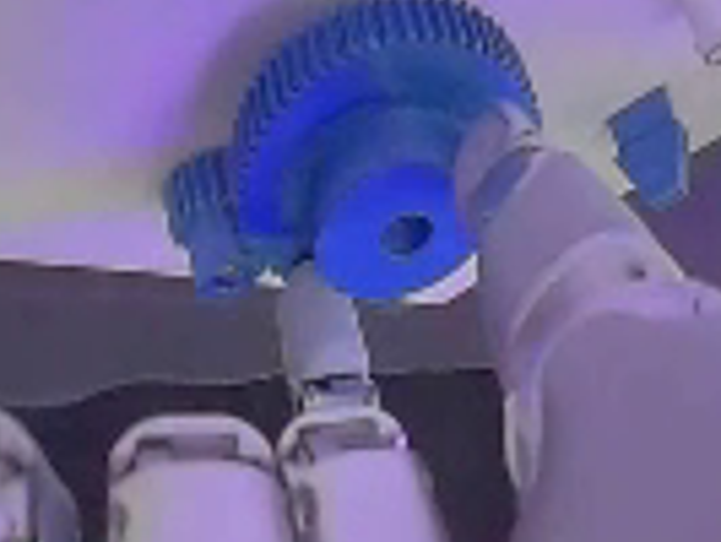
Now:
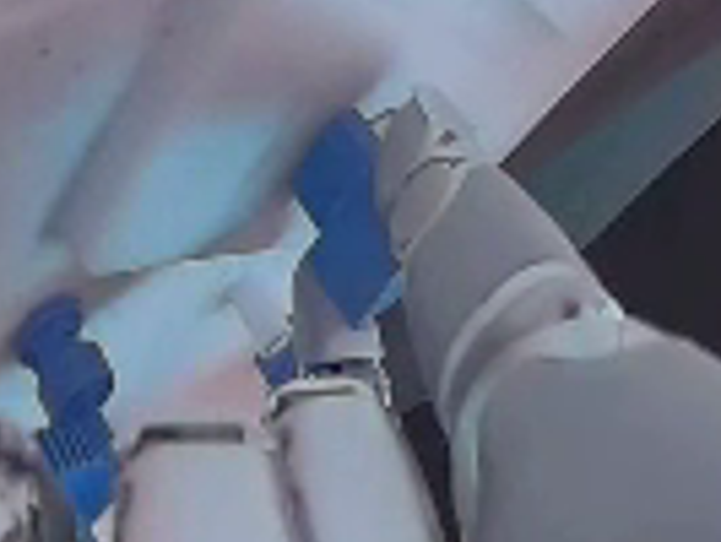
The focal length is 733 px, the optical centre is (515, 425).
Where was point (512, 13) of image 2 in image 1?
out of view
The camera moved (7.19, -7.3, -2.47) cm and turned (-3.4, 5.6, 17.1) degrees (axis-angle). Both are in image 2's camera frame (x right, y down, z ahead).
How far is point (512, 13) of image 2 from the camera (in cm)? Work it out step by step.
In image 1: out of view, so can't triangulate
Depth: about 16.1 cm
